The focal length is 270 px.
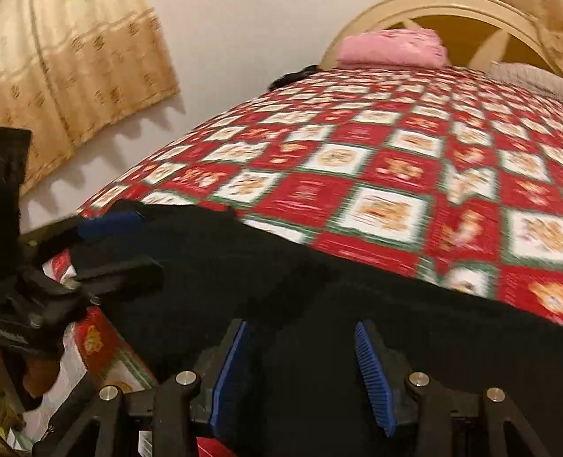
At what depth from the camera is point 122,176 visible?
0.616m

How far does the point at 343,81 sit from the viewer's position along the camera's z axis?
949 mm

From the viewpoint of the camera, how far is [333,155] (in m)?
0.375

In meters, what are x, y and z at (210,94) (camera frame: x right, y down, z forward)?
(-0.489, -0.914, 1.651)

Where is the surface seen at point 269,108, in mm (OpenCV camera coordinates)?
(-39, -352, 739)

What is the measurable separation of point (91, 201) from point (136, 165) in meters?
0.171

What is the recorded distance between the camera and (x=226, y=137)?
58.2cm

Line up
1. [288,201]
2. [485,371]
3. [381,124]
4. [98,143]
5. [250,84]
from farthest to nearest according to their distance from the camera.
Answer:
1. [250,84]
2. [98,143]
3. [381,124]
4. [288,201]
5. [485,371]

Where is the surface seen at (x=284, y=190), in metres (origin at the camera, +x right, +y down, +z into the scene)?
(0.003, -0.046, 0.326)

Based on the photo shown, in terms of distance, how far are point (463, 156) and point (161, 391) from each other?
0.410 meters

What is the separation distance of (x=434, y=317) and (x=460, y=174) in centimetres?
22.9

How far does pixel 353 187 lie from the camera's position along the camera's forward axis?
0.300 metres

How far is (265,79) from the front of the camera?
2004 mm

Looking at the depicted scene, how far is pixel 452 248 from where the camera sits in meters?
0.193

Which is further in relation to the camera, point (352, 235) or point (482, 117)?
point (482, 117)

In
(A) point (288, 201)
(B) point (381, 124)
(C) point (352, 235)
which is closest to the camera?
(C) point (352, 235)

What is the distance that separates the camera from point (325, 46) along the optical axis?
5.323 ft

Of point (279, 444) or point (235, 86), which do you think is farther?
point (235, 86)

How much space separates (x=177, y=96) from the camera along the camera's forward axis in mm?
1462

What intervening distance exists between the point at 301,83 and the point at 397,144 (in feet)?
2.840

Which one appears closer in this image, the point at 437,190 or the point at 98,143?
the point at 437,190

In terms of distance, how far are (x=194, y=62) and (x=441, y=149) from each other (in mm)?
1695

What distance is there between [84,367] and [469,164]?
506 mm
